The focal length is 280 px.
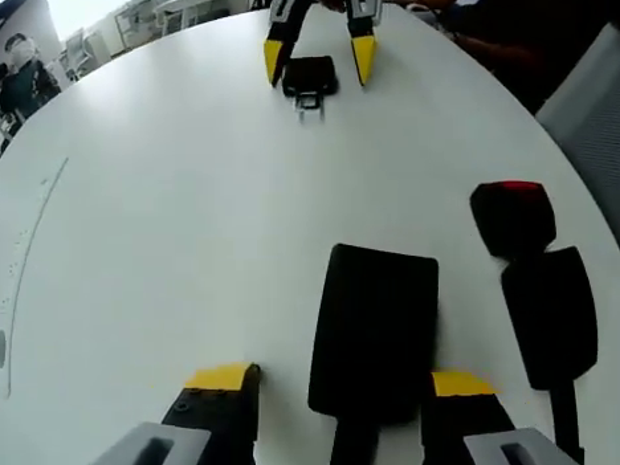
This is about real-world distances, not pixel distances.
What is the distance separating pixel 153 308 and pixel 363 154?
0.581ft

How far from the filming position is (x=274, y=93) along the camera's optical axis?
25.0cm

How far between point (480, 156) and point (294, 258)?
169 millimetres

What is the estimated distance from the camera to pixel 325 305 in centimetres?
11.7

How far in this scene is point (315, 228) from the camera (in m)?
0.168

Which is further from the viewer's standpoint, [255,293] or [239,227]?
[239,227]

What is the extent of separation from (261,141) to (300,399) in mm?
182

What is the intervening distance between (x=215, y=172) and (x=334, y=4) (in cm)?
23.6

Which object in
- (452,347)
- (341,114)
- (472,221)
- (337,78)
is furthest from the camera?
(337,78)

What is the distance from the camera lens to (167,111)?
10.06 inches

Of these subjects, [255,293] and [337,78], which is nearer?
[255,293]

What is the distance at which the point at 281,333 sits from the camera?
138 millimetres

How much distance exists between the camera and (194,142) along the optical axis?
8.70 inches

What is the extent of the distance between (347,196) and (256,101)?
144mm

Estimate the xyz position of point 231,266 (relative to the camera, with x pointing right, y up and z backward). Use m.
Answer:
(-0.046, -0.020, -0.159)

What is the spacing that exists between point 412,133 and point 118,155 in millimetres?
278

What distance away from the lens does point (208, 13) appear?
1842 millimetres

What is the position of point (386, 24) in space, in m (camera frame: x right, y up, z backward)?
(0.120, 0.353, -0.366)

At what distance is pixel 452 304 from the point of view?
0.137 m

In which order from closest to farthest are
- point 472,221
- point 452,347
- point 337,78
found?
point 452,347, point 472,221, point 337,78

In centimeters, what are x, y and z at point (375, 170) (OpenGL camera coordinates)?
(4.5, 4.4, -18.9)

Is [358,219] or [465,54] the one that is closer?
[358,219]

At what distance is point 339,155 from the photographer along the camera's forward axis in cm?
19.8
